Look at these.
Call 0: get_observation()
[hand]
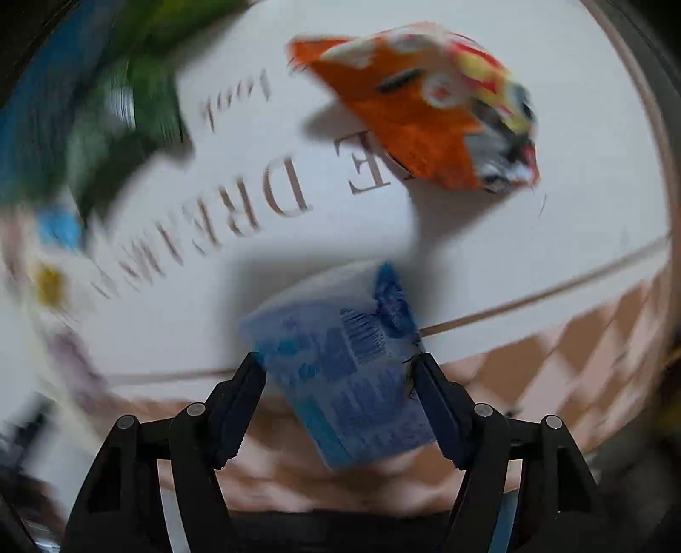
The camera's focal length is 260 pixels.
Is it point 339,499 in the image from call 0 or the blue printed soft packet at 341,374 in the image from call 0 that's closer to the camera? the blue printed soft packet at 341,374 in the image from call 0
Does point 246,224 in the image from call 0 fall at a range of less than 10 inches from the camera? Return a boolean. true
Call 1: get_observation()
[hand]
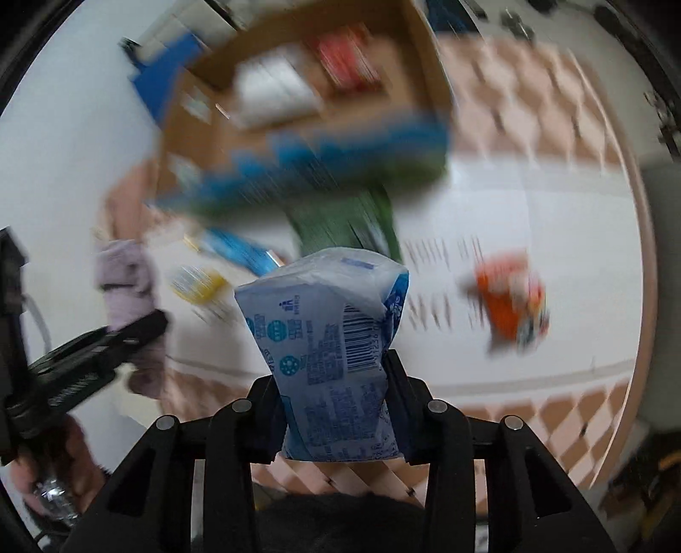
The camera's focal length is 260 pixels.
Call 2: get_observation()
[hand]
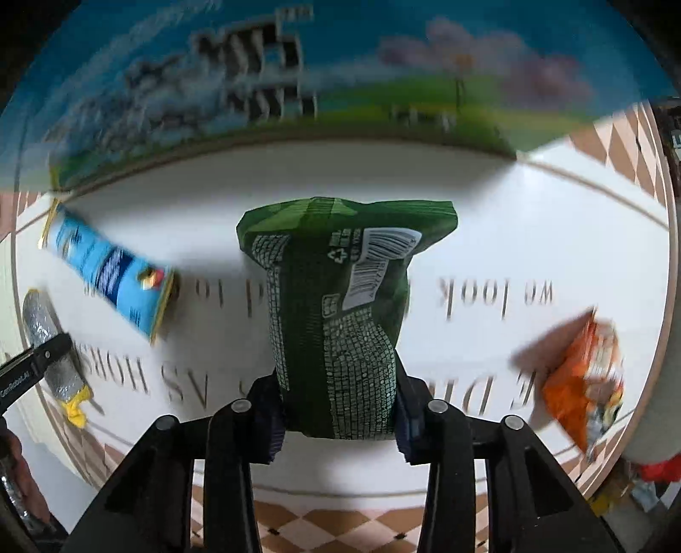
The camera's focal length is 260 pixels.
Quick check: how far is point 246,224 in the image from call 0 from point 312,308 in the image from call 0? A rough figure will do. 3 inches
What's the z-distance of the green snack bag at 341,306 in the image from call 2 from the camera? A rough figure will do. 3 inches
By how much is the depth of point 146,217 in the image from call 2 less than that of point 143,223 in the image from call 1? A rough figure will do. 13 inches
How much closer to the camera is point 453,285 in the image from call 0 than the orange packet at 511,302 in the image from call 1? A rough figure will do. 3 inches
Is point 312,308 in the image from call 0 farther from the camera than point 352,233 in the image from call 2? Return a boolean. true
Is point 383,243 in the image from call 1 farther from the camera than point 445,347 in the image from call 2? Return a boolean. true
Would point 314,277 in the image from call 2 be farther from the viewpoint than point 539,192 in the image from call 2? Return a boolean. false
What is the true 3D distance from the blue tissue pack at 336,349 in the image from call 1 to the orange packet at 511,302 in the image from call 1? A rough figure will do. 8 inches
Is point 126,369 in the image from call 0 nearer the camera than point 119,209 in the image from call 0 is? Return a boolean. false
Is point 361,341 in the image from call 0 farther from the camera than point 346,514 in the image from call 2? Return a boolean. false
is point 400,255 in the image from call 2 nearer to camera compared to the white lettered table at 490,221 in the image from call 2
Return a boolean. true
